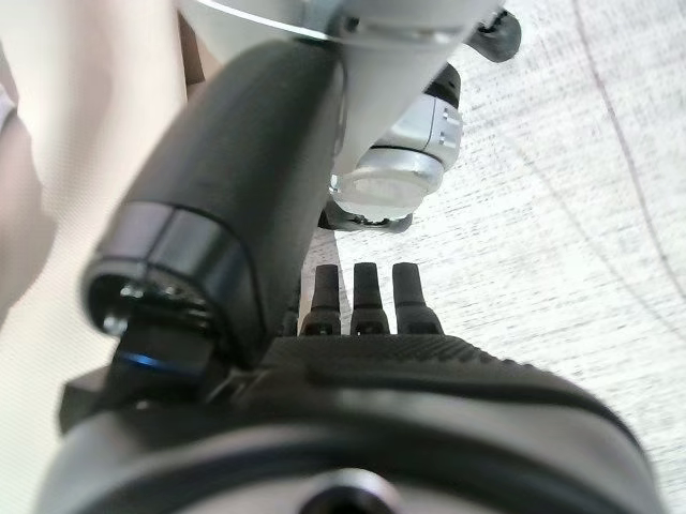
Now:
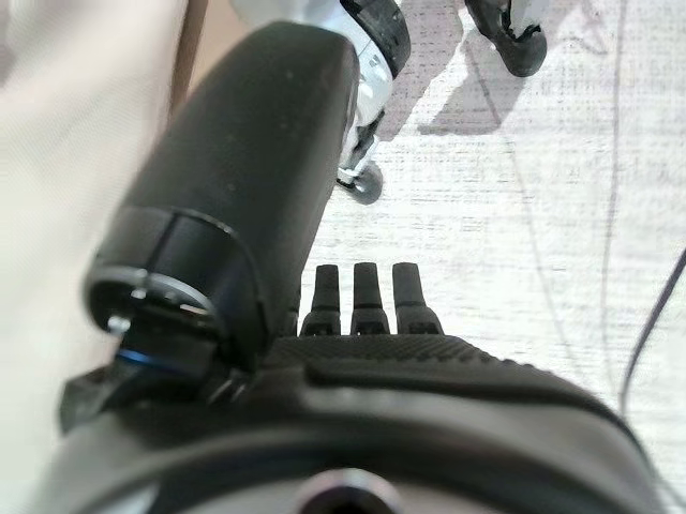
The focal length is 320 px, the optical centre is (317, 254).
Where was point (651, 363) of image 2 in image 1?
out of view
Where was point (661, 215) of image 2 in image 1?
out of view
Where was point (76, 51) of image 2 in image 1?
[101, 194]
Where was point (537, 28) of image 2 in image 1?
[504, 13]
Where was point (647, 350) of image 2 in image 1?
out of view
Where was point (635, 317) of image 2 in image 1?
out of view
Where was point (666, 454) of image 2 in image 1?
out of view
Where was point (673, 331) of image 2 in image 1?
out of view
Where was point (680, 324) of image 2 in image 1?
out of view
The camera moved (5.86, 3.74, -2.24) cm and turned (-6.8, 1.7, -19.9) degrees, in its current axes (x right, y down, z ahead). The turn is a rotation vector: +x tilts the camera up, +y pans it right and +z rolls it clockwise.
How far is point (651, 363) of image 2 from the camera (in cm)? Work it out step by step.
Match in image 1: out of view, so can't triangulate
Depth by eye ≈ 52.5 cm
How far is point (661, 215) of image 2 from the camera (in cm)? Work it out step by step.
Match in image 1: out of view, so can't triangulate
Depth by eye ≈ 51.5 cm
